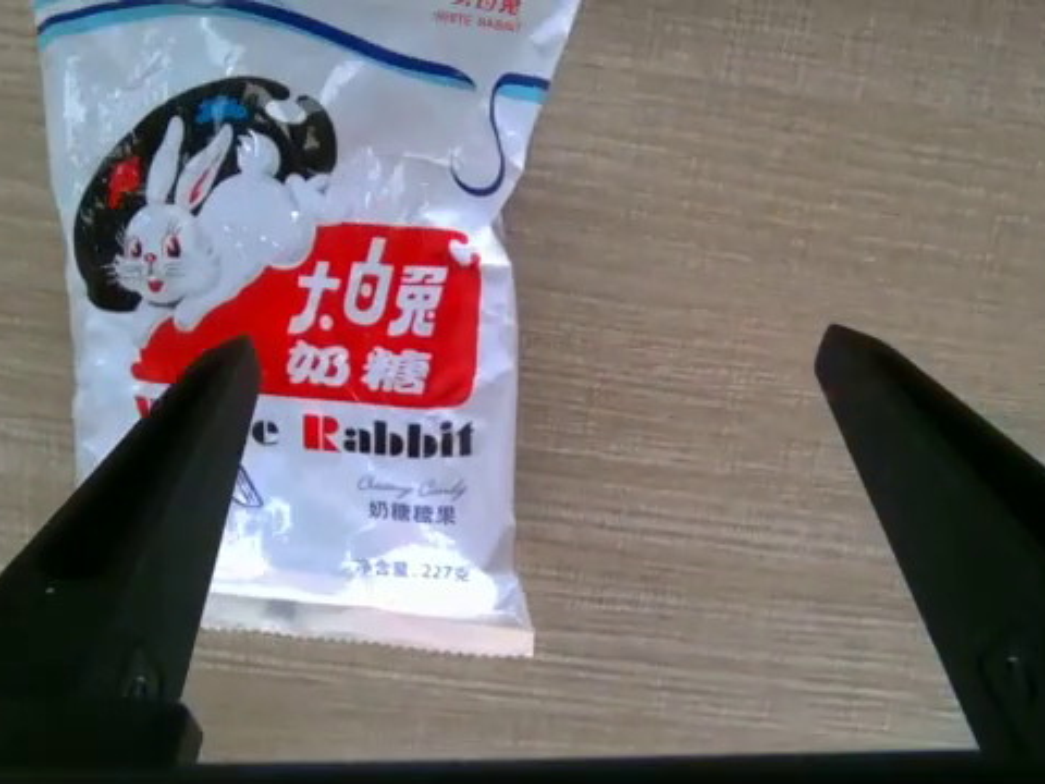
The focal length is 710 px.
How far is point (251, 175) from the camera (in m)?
0.163
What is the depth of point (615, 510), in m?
0.215
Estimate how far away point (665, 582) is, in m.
0.218
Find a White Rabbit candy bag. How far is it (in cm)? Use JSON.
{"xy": [290, 133], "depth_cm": 16.0}
